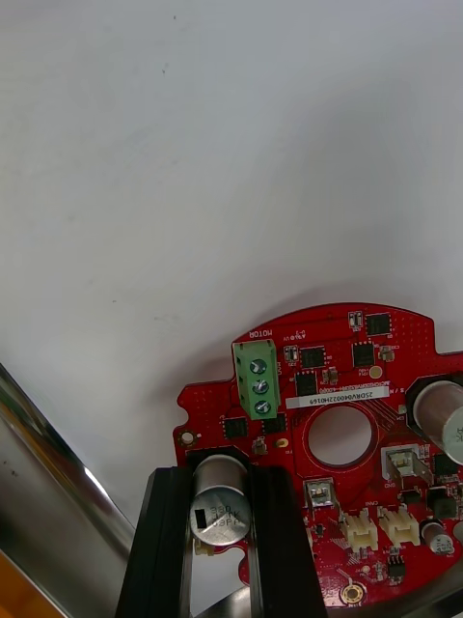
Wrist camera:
Prompt: depth of the silver cylinder located at 219,507
Measure in centimeters. Digits only.
Response: 9.4

Prompt: The silver cylinder located at 219,507: how wide? Measure in centimeters. Digits only.
Response: 1.4

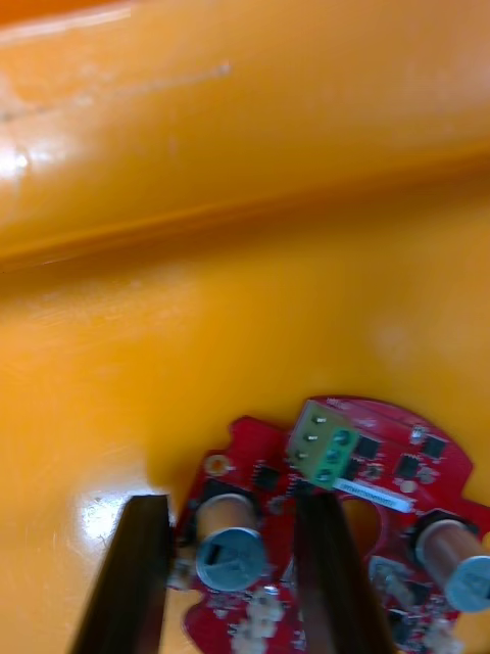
Prompt: depth of the silver cylinder located at 230,548
Measure in centimeters. Digits only.
Response: 8.9

